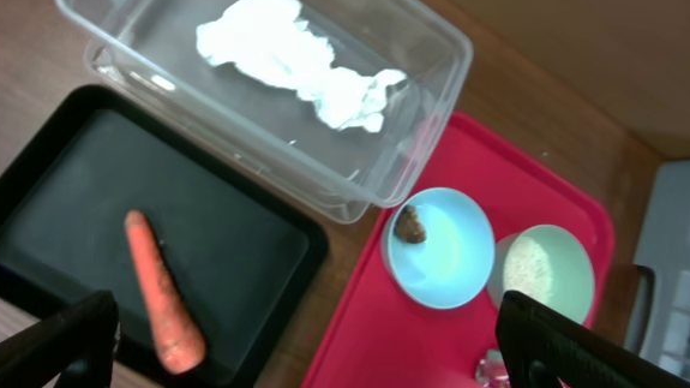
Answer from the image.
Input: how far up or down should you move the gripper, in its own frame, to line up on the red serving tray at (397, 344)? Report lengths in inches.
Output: down by 10.7 in
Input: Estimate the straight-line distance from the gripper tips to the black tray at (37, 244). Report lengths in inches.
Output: about 13.8 in
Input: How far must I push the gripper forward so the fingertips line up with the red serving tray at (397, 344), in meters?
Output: about 0.220 m
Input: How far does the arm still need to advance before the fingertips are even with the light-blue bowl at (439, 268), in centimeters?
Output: about 27.2 cm
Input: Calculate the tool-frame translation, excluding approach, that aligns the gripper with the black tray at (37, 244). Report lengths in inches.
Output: left by 9.6 in and down by 5.4 in
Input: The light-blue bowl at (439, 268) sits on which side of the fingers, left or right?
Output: right
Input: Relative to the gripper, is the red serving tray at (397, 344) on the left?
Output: nope
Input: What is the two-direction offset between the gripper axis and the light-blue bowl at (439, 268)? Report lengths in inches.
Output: right by 5.6 in and down by 8.4 in
